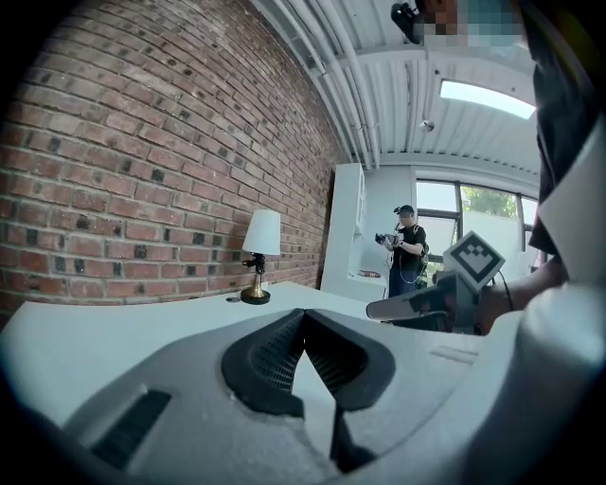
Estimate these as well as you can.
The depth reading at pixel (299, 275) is 3.8 feet.
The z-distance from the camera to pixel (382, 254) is 7.7 feet.
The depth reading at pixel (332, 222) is 4.6 feet.
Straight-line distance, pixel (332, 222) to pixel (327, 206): 0.7 feet.
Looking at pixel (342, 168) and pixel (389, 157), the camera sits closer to pixel (342, 168).
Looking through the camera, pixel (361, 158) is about 7.4 feet away.
